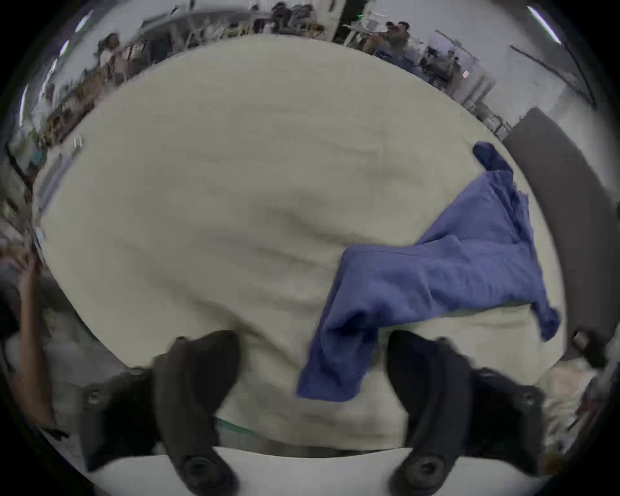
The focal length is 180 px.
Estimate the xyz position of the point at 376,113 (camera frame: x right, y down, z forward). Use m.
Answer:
(0.100, -0.203, 0.216)

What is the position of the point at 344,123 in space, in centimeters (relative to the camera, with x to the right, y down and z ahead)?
(4.2, -15.2, 18.7)

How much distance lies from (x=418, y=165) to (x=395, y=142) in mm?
42

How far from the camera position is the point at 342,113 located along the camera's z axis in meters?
0.195

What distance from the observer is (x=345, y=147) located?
0.172 meters

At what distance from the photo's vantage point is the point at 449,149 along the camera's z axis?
0.231 metres

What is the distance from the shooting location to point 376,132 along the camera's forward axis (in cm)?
19.2

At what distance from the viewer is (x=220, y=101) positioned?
172 mm

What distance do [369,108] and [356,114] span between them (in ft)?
0.156

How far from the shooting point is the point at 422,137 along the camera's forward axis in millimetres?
220

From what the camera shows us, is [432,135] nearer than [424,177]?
No

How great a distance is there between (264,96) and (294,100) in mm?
42

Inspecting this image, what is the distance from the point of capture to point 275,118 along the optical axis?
0.171m

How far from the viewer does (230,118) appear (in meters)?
0.163

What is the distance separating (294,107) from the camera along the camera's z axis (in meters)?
0.184

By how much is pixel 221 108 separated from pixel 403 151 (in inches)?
9.09

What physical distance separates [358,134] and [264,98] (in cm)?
13.2

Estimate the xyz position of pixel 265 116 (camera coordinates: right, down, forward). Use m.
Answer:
(-0.051, -0.150, 0.170)
